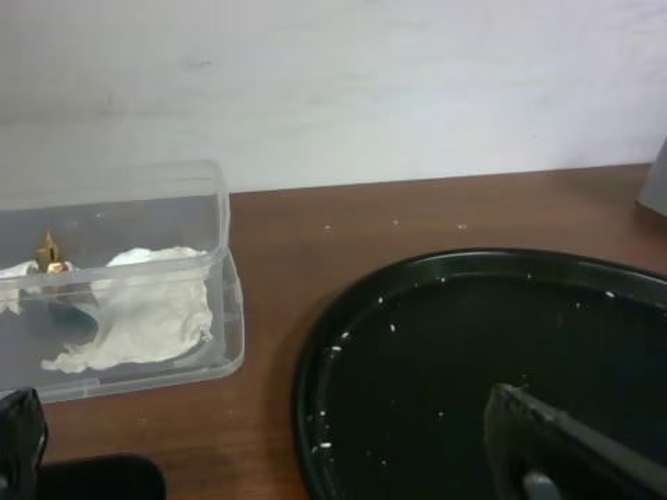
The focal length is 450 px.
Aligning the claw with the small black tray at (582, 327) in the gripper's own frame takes 25.0 cm right and 13.8 cm down.
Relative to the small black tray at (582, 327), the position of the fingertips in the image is lower.
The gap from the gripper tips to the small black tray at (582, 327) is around 36.2 cm.
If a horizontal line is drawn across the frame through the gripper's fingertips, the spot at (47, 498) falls below it.
